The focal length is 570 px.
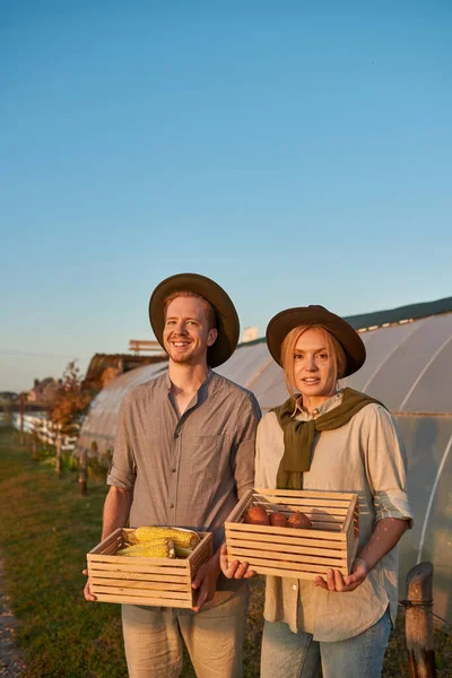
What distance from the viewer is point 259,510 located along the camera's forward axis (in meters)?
2.15

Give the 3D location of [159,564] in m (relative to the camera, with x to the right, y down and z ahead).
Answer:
(-0.24, 0.81, 2.05)

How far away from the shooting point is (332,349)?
2354mm

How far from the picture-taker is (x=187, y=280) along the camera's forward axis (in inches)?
106

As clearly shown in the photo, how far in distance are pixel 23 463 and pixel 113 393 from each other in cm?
367

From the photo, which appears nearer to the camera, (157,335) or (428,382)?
(157,335)

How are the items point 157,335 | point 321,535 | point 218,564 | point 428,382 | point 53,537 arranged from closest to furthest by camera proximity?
point 321,535, point 218,564, point 157,335, point 428,382, point 53,537

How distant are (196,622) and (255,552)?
638mm

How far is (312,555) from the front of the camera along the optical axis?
1.96 m

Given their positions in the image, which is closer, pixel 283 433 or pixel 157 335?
pixel 283 433

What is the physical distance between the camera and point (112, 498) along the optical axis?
8.71 feet

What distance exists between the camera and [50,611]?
570cm

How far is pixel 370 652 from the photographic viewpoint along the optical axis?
81.5 inches

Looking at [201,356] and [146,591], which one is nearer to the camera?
[146,591]

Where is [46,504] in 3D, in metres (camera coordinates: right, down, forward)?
(-3.49, 3.22, 11.14)

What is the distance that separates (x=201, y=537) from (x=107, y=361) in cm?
2223

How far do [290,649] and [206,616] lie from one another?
403 millimetres

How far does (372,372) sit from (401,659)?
4021 mm

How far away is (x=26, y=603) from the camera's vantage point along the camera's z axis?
19.5 feet

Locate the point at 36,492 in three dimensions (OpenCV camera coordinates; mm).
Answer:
(-4199, 3397, 12688)

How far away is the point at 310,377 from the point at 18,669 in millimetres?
3937

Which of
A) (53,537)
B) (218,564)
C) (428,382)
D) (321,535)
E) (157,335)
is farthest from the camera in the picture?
(53,537)

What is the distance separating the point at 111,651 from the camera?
4828 millimetres
